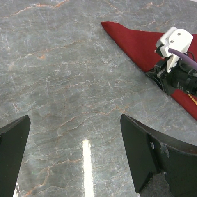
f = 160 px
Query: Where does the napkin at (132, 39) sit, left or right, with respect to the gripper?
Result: right
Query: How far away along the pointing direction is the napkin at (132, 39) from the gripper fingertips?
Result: Something like 35.8 centimetres.
